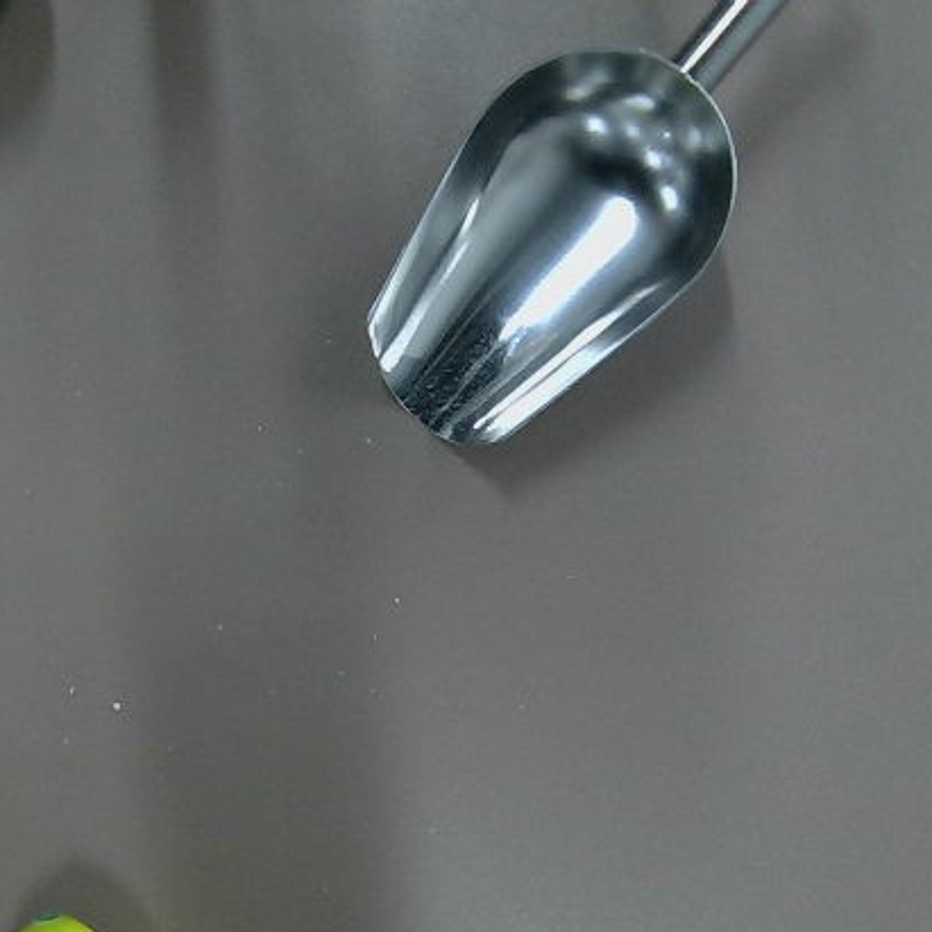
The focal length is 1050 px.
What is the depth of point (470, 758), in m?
0.398
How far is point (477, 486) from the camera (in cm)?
40.6
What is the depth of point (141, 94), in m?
0.439
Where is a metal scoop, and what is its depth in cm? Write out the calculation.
Position in the image: (574, 216)
Edge pixels: (487, 114), (688, 284)
Apparent size = √((688 − 487)² + (284 − 114)²) = 263 px
Real size ≈ 9.6 cm
Depth = focal length × real size ÷ apparent size = 1050 × 9.6 ÷ 263 = 38.3 cm
